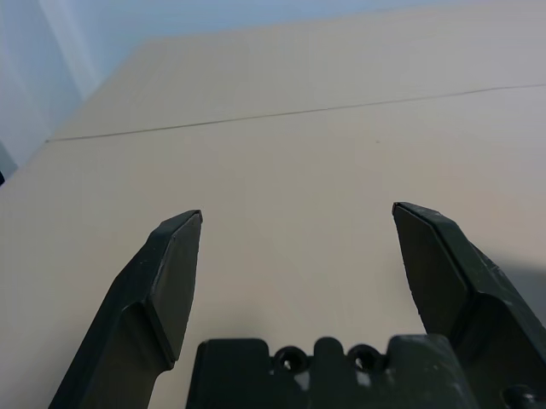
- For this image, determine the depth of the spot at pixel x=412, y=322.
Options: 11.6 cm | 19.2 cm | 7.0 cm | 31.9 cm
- 19.2 cm
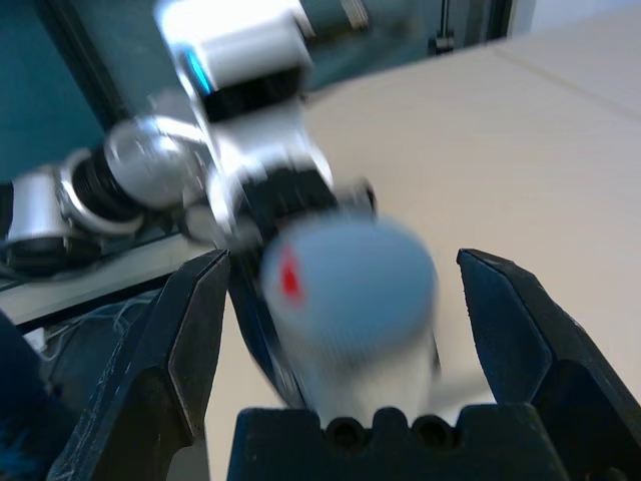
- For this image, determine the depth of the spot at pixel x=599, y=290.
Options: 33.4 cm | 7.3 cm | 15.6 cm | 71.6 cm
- 33.4 cm
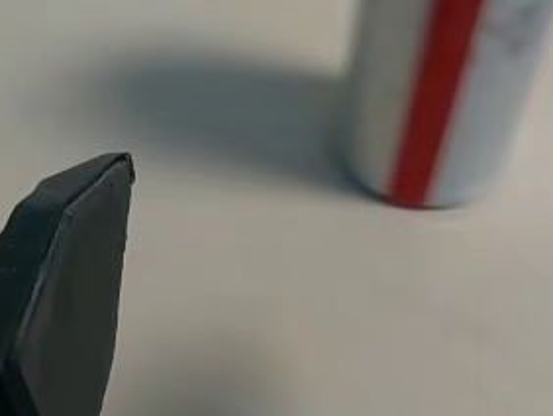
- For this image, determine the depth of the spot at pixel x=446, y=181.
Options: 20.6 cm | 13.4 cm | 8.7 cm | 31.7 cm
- 20.6 cm
